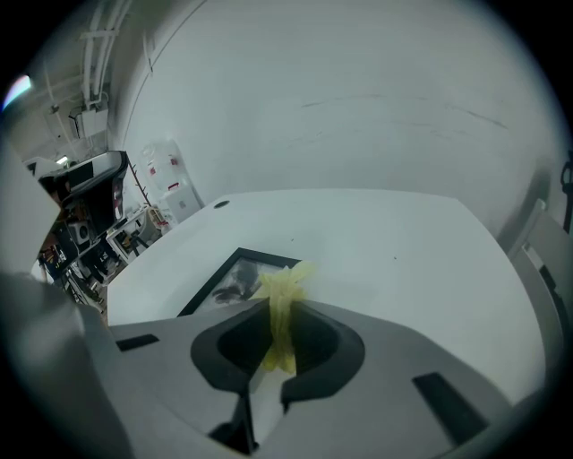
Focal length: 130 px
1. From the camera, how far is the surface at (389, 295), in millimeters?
123 millimeters, roughly.
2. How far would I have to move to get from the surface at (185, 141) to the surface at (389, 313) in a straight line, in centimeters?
Roughly 142.2 centimeters.
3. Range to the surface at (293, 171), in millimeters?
Close to 685 millimeters.
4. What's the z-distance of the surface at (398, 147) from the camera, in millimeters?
409 millimeters or so.
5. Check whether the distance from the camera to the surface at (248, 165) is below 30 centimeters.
Nope.
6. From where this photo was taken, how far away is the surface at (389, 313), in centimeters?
About 10.7 centimeters.
